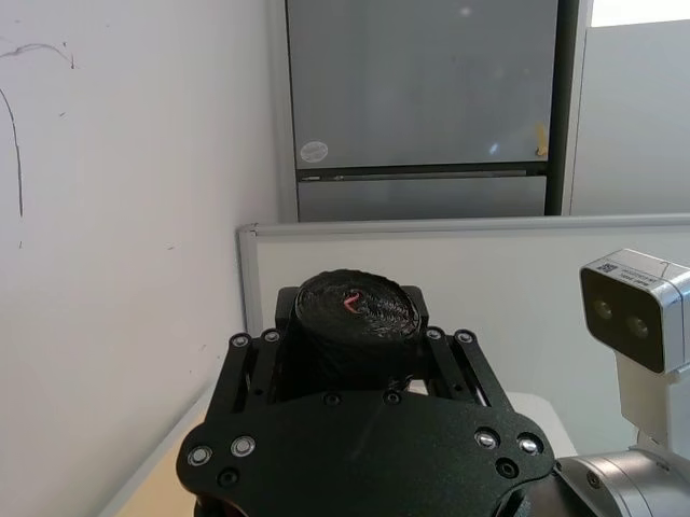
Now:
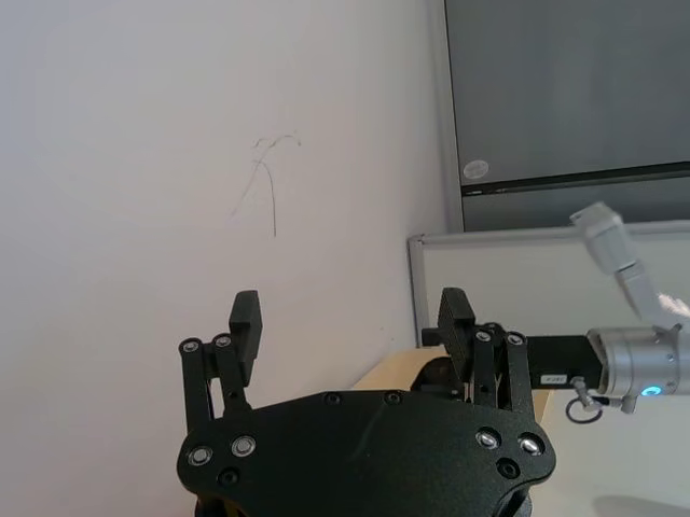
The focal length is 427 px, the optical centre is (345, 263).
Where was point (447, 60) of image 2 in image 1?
[283, 20]
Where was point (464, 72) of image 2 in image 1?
[302, 37]
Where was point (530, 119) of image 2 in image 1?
[372, 101]
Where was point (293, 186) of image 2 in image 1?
[60, 135]
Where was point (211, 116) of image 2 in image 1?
out of view
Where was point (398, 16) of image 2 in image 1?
out of view
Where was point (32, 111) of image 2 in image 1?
out of view
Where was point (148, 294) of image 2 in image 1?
out of view
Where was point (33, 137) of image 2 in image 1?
out of view
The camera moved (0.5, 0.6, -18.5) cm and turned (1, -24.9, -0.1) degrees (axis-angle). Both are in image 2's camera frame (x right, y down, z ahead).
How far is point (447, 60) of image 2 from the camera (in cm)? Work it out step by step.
Match in image 1: (283, 20)
Lens distortion: small
Corrected for the turn = (283, 20) rotated by (-1, 24.9, 0.1) degrees = (473, 22)
Parallax in y = 22 − 60 = -38 px
Pixels from centre = 22 − 263 = -241 px
Depth = (focal length × move down − pixels from centre × move ahead) / parallax = (427 × 0.6 − (-241) × (-18.5)) / (-38) = (256.2 − 4458.5) / (-38) = -4202.3 / (-38) = 110.6 cm
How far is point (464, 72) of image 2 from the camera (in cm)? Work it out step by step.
Match in image 1: (302, 37)
Lens distortion: small
Corrected for the turn = (302, 37) rotated by (-1, 24.9, 0.1) degrees = (493, 35)
Parallax in y = 35 − 72 = -37 px
Pixels from centre = 35 − 263 = -228 px
Depth = (focal length × move down − pixels from centre × move ahead) / parallax = (427 × 0.6 − (-228) × (-18.5)) / (-37) = (256.2 − 4218) / (-37) = -3961.8 / (-37) = 107.1 cm
